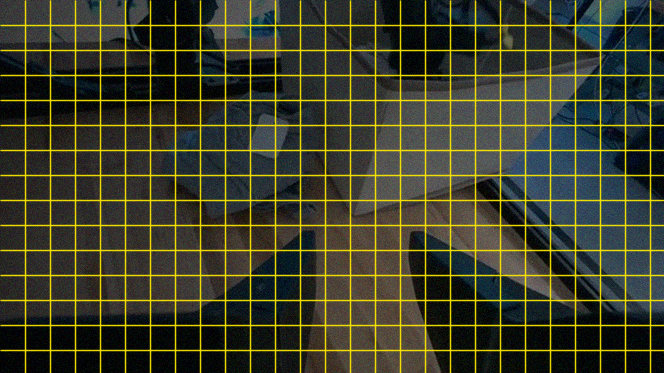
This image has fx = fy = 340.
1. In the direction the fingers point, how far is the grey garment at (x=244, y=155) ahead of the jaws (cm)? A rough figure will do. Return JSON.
{"result_cm": 26}
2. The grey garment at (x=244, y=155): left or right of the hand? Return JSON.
{"result": "left"}
